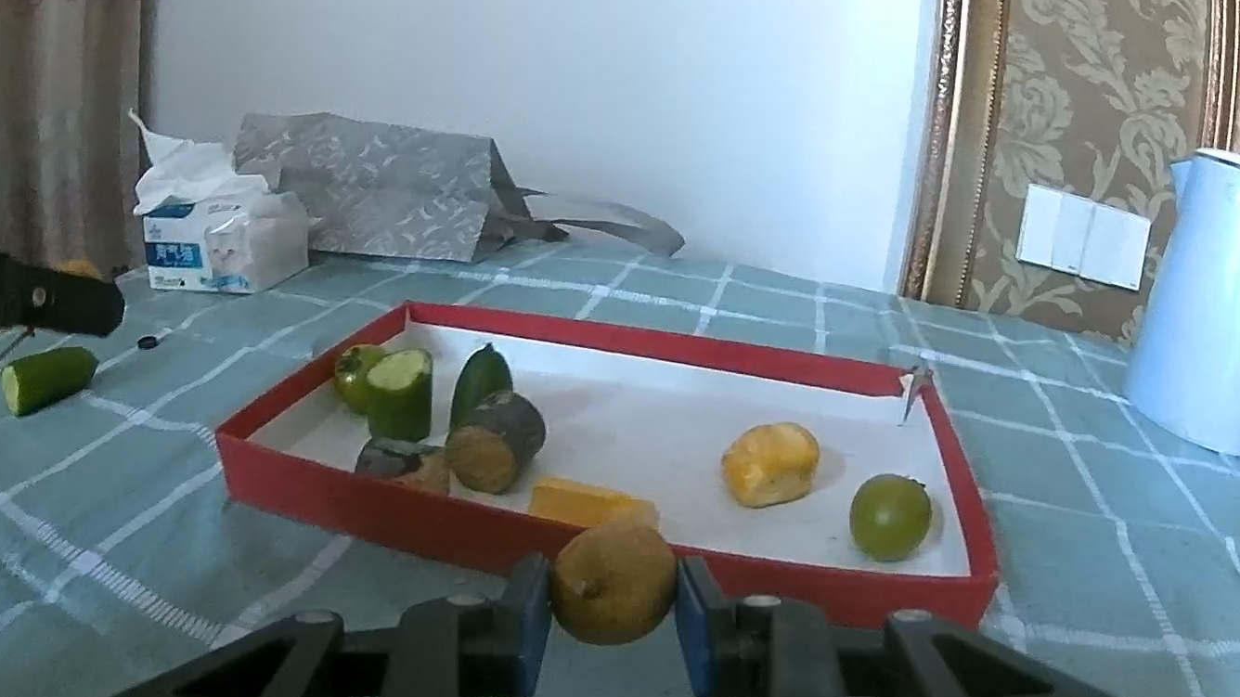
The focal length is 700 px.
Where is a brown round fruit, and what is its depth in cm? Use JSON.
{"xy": [613, 573], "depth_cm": 13.6}
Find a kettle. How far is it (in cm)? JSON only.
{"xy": [1181, 354], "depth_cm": 41.7}
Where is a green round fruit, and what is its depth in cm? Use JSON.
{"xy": [887, 514], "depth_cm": 26.1}
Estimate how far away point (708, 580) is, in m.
0.122
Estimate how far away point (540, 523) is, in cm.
23.0
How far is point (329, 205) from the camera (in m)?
0.606
